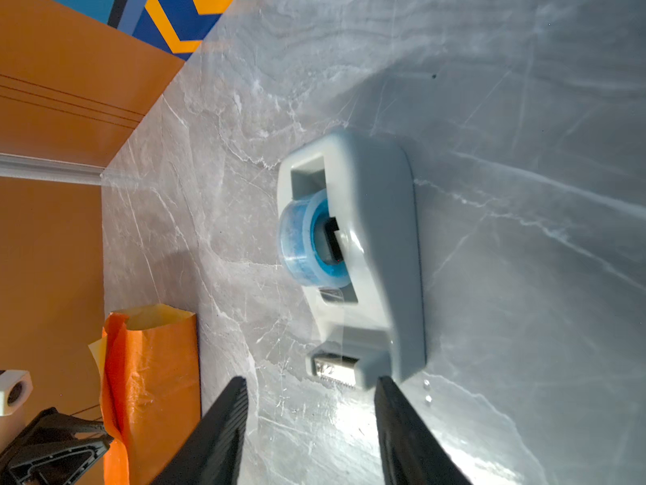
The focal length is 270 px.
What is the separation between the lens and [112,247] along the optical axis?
645 millimetres

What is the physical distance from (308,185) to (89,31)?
401mm

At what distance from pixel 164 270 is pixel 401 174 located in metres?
0.391

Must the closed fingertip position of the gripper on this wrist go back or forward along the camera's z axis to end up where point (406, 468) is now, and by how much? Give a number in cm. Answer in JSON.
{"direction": "back", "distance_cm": 2.6}

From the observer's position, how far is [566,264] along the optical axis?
4.30 inches

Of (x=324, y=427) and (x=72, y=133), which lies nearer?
(x=324, y=427)

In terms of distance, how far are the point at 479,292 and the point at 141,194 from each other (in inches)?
21.29

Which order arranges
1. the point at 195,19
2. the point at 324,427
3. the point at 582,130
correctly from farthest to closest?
the point at 195,19 → the point at 324,427 → the point at 582,130

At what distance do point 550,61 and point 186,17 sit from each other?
14.58 inches

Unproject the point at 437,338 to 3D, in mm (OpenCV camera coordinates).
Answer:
(57, 45, 141)

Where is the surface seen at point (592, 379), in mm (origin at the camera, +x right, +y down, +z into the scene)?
(98, 47, 106)

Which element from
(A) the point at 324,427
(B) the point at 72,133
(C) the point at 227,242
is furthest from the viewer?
(B) the point at 72,133

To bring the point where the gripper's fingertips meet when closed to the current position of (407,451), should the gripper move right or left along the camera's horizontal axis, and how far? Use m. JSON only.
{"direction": "right", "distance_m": 0.026}

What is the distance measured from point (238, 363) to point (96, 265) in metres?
0.750

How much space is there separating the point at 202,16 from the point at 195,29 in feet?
0.083

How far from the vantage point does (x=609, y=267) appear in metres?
0.102

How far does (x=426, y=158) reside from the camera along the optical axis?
0.141 m

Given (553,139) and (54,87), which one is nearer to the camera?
(553,139)

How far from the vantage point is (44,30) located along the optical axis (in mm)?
311

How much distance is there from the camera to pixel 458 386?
5.33 inches

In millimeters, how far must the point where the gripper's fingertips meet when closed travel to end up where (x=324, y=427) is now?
123

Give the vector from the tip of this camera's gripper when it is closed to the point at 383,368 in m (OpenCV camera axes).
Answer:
(0.033, 0.005, 0.030)

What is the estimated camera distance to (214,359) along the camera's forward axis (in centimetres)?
30.0

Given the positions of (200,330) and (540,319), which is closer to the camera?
(540,319)

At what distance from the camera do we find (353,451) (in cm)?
17.8

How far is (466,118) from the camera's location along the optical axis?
129 mm

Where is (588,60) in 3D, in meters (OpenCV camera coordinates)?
(0.097, -0.062, 0.103)
